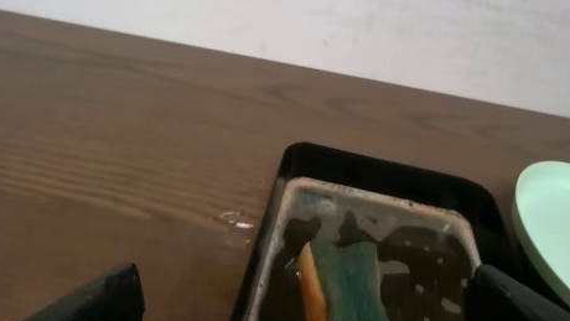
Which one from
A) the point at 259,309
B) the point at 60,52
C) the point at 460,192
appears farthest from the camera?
the point at 60,52

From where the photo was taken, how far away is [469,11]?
20.80 inches

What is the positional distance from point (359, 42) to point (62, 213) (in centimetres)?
43.2

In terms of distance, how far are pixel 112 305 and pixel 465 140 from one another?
19.32 inches

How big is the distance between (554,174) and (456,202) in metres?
0.11

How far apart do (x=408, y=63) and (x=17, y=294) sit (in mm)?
525

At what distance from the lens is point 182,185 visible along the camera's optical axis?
1.164ft

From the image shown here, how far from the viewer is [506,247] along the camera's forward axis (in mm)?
308

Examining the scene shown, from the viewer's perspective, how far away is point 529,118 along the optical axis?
0.58 meters

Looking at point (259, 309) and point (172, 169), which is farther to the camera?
point (172, 169)

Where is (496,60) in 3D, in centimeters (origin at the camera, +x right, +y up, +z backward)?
(30.9, 14.7, -56.4)

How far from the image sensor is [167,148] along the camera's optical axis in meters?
0.39

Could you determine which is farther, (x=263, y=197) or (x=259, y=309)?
(x=263, y=197)

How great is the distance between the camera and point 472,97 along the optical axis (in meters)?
0.60

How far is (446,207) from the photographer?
1.197 feet

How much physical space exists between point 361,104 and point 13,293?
16.27 inches

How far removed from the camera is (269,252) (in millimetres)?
303

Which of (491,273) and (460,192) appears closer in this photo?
(491,273)

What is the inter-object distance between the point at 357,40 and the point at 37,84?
0.40 m

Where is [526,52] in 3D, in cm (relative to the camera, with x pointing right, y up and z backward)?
(34.8, 15.6, -55.4)

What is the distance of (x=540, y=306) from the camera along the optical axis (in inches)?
2.69

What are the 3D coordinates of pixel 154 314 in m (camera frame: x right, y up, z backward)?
(-0.081, -0.095, -0.258)

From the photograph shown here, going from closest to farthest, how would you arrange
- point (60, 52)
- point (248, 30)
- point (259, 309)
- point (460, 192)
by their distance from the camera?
1. point (259, 309)
2. point (460, 192)
3. point (60, 52)
4. point (248, 30)
